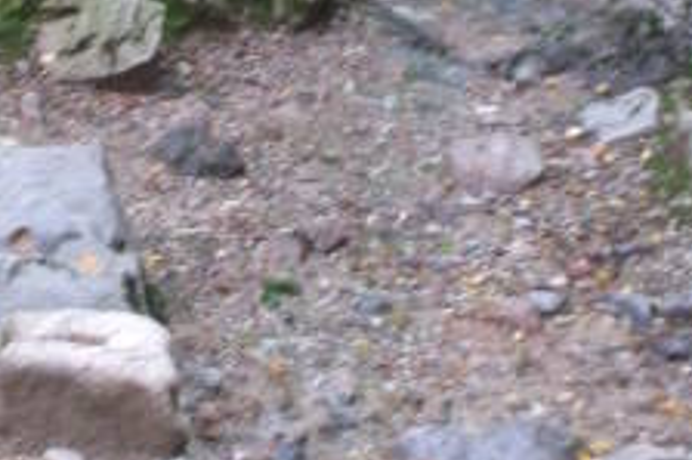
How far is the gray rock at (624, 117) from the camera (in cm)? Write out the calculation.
Edges: (580, 130), (660, 106)
Physical size ~ 26.8 cm
Size in the image = sqrt((660 - 580)**2 + (130 - 106)**2) = 84 px
Focal length ~ 1960 px
Distance = focal length * physical size / size in the image = 1960 * 26.8 / 84 = 625.3 cm
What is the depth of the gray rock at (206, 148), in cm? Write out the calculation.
Edges: (154, 154), (244, 154)
Physical size ~ 27.5 cm
Size in the image = 244 - 154 = 90 px
Distance = focal length * physical size / size in the image = 1960 * 27.5 / 90 = 598.9 cm
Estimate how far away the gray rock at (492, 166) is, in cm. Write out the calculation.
Edges: (449, 162), (546, 162)
Physical size ~ 29.9 cm
Size in the image = 546 - 449 = 97 px
Distance = focal length * physical size / size in the image = 1960 * 29.9 / 97 = 604.2 cm
